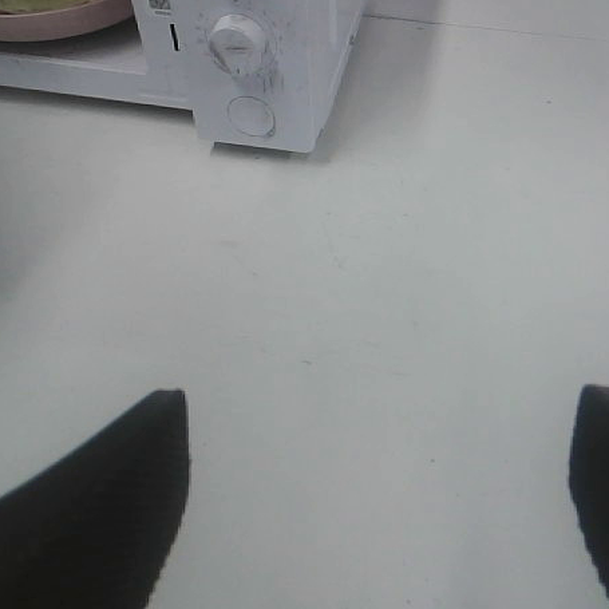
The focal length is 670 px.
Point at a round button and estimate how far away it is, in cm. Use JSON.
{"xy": [252, 117], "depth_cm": 50.1}
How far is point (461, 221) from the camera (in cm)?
50.0
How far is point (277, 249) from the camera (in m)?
0.475
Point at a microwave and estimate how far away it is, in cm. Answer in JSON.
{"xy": [240, 46], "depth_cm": 44.0}
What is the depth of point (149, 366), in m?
0.409
